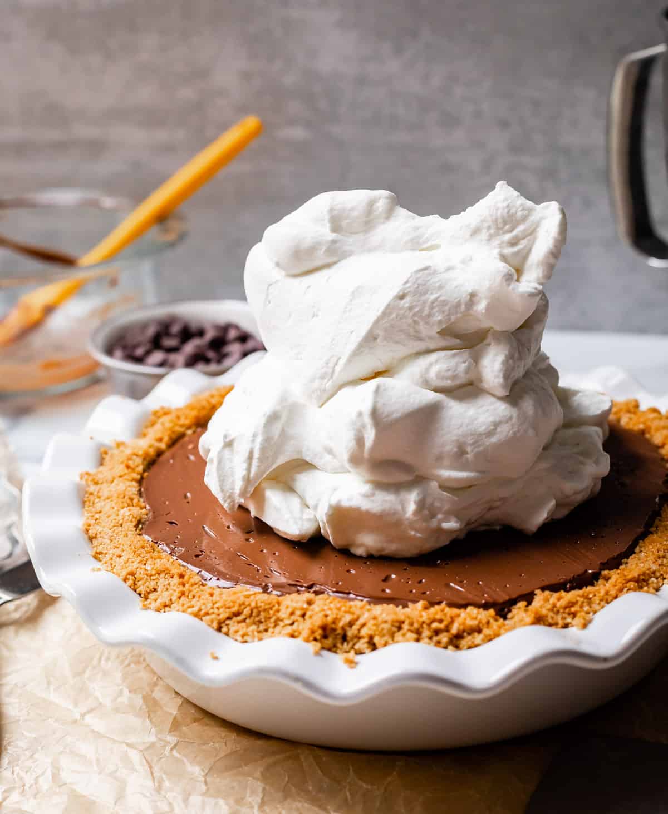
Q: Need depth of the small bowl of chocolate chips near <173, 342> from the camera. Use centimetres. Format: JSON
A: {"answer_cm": 84.0}
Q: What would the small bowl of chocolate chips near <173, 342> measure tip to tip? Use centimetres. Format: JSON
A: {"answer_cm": 9.5}
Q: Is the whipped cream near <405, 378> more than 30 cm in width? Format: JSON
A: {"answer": false}
